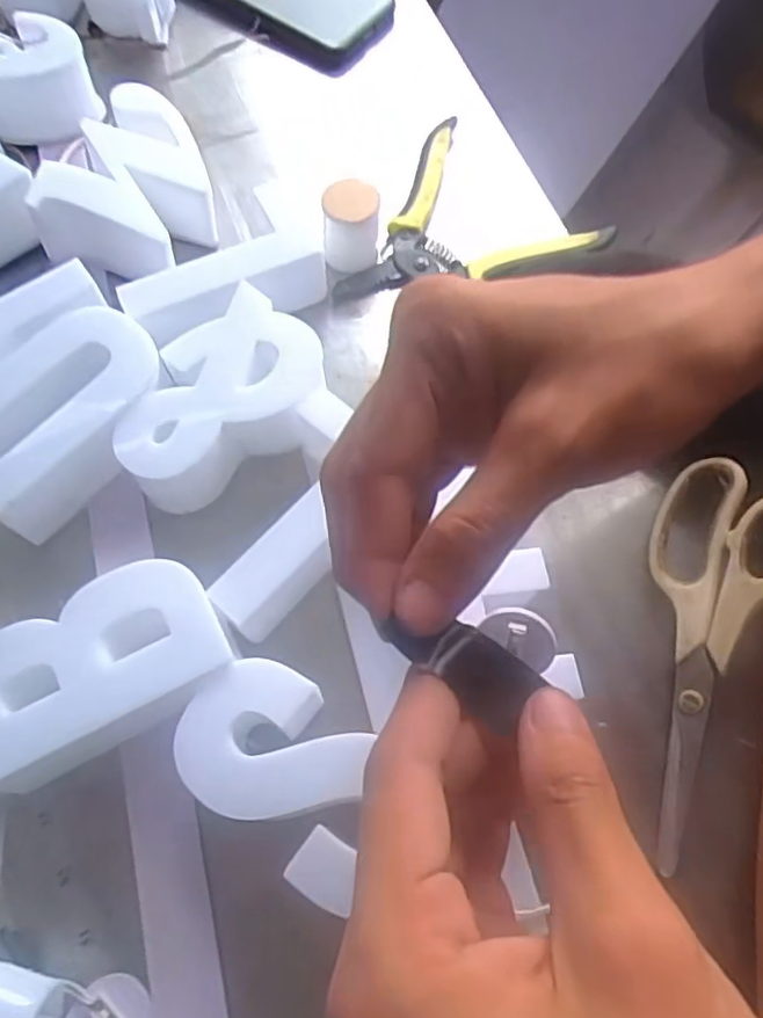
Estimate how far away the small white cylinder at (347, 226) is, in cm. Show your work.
Edges: (350, 179), (350, 274)
Actual span ≈ 5.5 cm
Span in pixels = 274 − 179 = 95 px
Focal length ≈ 710 px
Depth = focal length × actual span / span in pixels = 710 × 5.5 / 95 = 41.1 cm
